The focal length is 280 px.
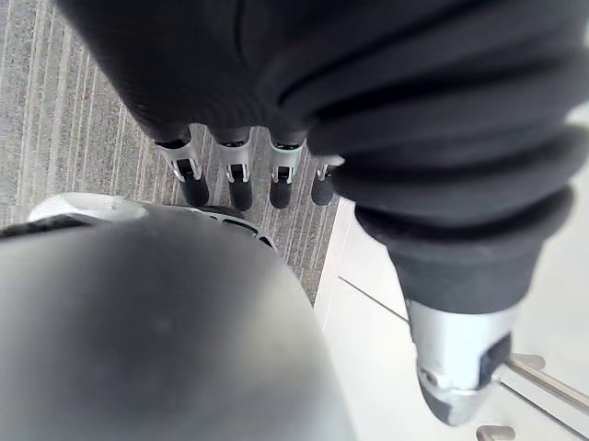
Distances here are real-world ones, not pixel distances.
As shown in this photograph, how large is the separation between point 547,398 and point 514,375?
2.5cm

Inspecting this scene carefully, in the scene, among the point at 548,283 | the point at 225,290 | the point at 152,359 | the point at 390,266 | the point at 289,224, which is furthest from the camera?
the point at 289,224

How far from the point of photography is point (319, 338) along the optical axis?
0.387ft

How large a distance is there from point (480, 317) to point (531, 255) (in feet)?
0.068

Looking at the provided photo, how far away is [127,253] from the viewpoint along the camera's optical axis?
0.095m

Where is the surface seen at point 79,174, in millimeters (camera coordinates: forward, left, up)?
(475, 380, 94)

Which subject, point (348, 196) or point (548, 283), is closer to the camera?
point (348, 196)

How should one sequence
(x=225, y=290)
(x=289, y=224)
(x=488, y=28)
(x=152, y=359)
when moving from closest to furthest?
(x=488, y=28)
(x=152, y=359)
(x=225, y=290)
(x=289, y=224)

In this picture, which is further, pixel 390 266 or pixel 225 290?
pixel 390 266

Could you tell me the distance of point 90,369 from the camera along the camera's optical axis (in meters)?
0.063

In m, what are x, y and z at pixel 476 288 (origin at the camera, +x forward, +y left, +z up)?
(0.068, -0.042, -0.014)

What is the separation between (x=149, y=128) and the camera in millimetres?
105

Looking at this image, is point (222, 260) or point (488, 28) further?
point (222, 260)

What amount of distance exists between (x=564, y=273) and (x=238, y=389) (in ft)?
0.738

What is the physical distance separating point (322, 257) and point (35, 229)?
511mm

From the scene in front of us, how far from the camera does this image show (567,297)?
18.2cm

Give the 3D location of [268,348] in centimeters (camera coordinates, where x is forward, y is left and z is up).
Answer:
(8.4, 1.0, -3.6)

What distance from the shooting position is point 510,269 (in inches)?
2.57

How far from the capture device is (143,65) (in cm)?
6.9

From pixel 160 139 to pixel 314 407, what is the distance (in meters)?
0.114

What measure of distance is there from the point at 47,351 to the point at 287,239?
510 mm

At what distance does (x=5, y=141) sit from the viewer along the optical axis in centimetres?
44.5

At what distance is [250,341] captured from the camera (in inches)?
3.25
